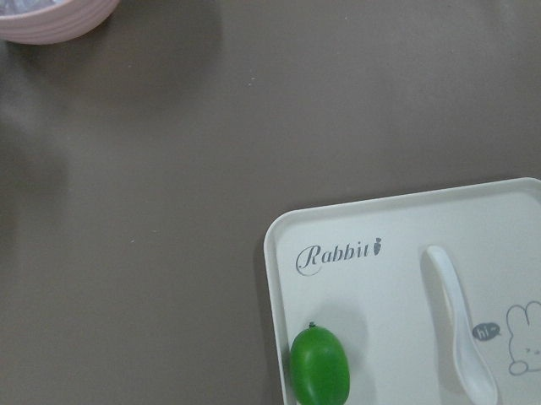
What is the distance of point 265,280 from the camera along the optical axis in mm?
374

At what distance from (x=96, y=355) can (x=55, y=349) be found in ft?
0.12

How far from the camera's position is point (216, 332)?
36.3cm

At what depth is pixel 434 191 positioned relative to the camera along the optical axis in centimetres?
39.2

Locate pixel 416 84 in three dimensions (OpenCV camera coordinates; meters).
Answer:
(0.157, -0.130, 0.423)

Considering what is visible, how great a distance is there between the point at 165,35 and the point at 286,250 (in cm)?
25.9

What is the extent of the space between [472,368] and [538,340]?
0.242 ft

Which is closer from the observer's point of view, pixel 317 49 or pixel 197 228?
pixel 197 228

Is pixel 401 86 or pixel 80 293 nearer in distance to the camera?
pixel 80 293

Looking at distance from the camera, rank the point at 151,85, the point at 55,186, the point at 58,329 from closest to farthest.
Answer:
1. the point at 58,329
2. the point at 55,186
3. the point at 151,85

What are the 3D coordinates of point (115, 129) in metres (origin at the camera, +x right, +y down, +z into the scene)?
(-0.155, -0.075, 0.391)

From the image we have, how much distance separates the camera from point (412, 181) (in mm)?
402

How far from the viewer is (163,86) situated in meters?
0.40

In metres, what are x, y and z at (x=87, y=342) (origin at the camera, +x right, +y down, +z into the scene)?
(-0.165, 0.124, 0.353)

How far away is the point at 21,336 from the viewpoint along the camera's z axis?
13.80 inches

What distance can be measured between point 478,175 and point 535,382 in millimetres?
208

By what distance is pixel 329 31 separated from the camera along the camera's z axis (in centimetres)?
42.8

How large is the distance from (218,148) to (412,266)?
0.738 feet

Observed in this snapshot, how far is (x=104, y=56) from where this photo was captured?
1.329 feet

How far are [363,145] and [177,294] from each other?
0.24 m

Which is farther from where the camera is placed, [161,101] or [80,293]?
[161,101]

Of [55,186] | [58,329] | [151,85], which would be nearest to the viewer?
[58,329]

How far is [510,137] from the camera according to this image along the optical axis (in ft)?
1.38
